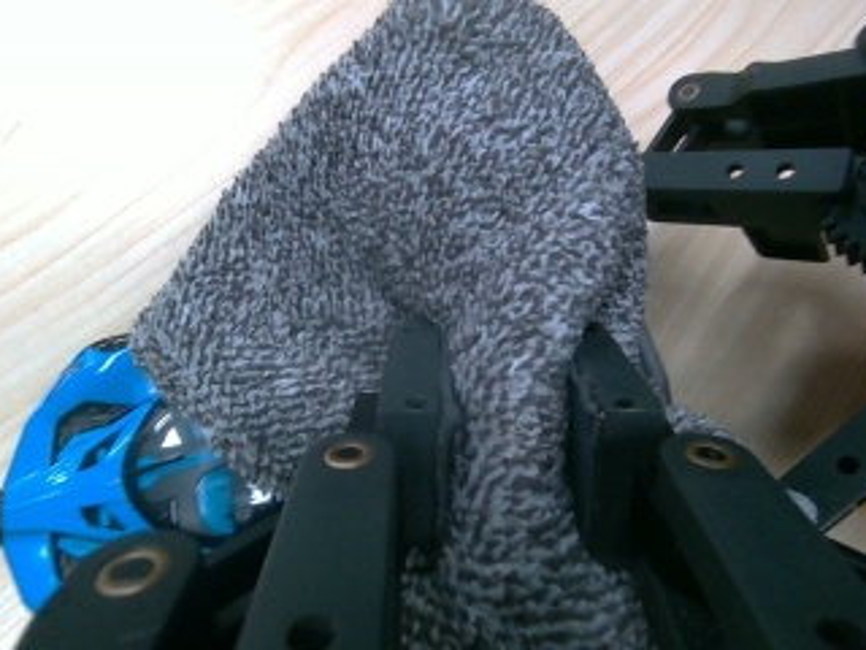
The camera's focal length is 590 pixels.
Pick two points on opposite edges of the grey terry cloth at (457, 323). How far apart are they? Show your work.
Actual size ~ 9.4 cm
Edge pixels: (136, 323), (642, 323)
Size in the image = 642 - 136 = 506 px
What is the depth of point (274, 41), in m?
0.22
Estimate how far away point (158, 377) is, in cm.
11.1
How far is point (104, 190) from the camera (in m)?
0.18
